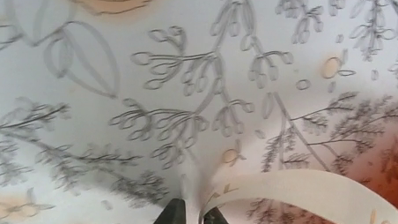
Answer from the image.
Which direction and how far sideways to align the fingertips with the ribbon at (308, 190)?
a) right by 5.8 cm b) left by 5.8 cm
a
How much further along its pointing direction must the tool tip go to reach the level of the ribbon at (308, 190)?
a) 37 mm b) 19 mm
b
